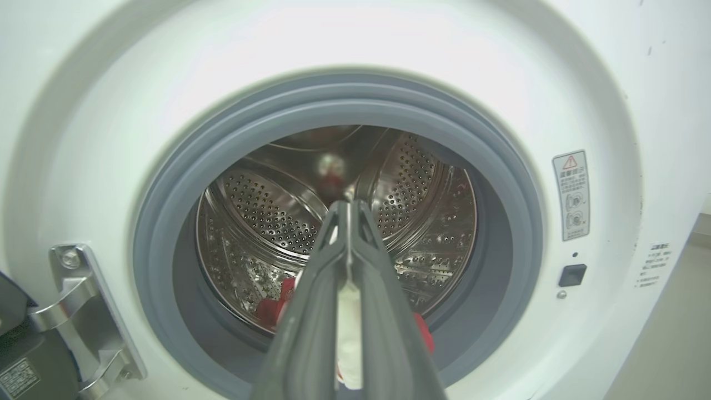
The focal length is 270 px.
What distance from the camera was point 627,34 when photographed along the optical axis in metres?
0.156

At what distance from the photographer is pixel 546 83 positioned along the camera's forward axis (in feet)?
0.581

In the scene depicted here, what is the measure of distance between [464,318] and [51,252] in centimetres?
36.9

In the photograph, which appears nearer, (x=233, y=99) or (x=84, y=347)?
(x=233, y=99)

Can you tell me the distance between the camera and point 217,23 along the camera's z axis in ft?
0.492

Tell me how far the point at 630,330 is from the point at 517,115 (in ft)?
0.868

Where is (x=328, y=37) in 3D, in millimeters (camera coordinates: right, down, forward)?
(-15, -90, 158)

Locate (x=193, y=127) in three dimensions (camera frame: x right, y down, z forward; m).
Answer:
(-0.101, -0.041, 0.170)

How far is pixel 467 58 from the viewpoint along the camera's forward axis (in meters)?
0.168

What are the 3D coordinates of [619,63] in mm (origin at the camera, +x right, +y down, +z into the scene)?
(165, -80, 162)

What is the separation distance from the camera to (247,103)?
16.8 cm

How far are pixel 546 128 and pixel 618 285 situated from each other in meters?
0.171

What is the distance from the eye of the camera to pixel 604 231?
23.1cm

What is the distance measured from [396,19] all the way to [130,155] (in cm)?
18.6

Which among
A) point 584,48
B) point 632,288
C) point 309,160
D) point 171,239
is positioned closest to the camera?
point 584,48

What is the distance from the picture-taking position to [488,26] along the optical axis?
0.526 ft

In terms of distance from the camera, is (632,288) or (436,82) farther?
(632,288)

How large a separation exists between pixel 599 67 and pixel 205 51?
23.9cm

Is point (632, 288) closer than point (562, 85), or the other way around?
point (562, 85)

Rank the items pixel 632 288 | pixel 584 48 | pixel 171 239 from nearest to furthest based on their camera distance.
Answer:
pixel 584 48 < pixel 171 239 < pixel 632 288

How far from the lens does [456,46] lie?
16.5 centimetres

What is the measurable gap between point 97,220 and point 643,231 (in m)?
0.418

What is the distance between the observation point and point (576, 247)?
0.236 meters
